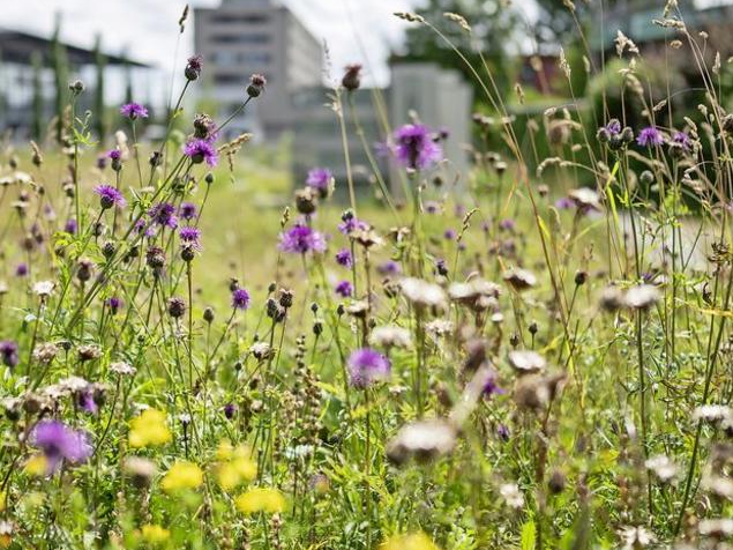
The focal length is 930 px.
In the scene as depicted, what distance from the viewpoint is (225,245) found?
765cm

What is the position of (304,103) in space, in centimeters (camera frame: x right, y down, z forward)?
(-91, -250, 1355)

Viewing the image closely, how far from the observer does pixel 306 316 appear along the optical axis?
4.31 meters

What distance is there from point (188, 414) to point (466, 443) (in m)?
0.58

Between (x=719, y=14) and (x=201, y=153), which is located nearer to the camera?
(x=201, y=153)

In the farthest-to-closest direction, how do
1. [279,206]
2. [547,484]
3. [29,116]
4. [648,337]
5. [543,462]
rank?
[29,116] > [279,206] > [648,337] > [547,484] > [543,462]

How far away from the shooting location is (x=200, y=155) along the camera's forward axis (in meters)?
2.17

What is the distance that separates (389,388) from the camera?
2.20 metres

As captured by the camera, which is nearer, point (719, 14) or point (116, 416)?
point (116, 416)

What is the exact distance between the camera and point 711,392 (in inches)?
82.3

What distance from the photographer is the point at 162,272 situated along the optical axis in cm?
228

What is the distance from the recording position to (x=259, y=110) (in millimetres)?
70637

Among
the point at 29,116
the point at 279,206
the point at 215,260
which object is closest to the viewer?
the point at 215,260

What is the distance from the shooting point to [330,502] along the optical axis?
2010 millimetres

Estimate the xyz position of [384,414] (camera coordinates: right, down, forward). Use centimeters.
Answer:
(4, 33, 218)

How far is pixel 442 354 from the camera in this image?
1771 mm

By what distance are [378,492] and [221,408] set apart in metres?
0.45

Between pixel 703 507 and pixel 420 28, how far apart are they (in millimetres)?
39403

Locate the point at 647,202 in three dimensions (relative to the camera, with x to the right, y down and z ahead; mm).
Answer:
(642, -165, 2158)

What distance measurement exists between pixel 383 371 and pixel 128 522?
435 mm

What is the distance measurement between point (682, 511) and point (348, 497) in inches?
27.2

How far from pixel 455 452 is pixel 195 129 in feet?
3.08
